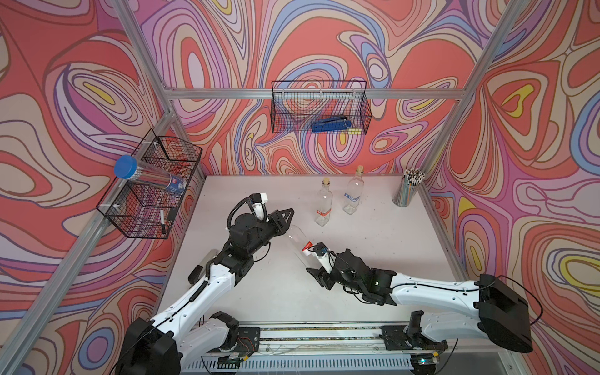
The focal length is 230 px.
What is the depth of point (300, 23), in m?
0.76
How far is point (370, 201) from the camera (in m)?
1.12
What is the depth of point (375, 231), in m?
1.03
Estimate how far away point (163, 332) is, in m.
0.41
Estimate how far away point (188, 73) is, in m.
0.86
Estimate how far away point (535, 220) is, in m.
0.65
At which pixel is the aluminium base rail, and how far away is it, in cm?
(293, 338), 76.4 cm
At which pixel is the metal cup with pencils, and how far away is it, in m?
(402, 197), 1.057 m
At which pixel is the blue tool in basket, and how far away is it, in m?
(332, 124), 0.922 m
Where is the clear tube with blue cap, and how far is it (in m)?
(127, 166), 0.638 m
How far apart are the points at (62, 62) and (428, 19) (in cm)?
103.2
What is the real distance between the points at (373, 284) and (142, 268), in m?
0.78
